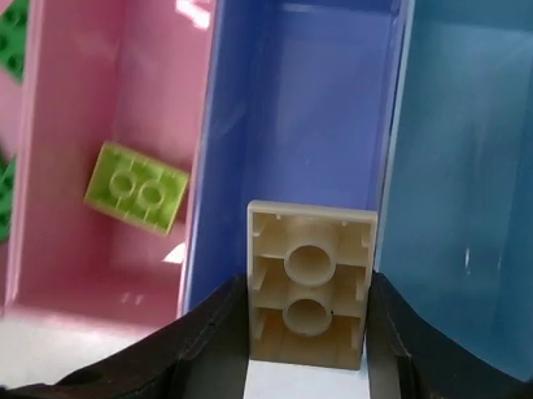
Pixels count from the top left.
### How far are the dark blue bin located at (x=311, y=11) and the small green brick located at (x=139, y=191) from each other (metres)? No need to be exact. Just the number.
0.13

